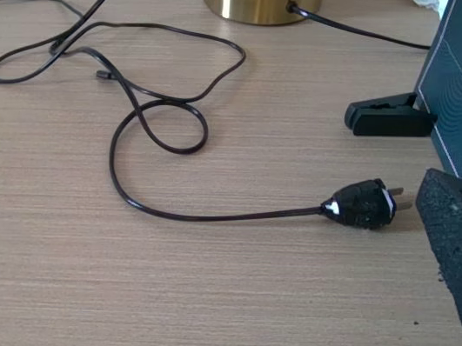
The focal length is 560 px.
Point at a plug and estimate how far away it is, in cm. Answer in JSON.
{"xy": [362, 207], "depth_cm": 35.1}
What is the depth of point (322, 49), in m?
0.508
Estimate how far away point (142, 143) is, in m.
0.423
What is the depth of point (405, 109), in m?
0.418
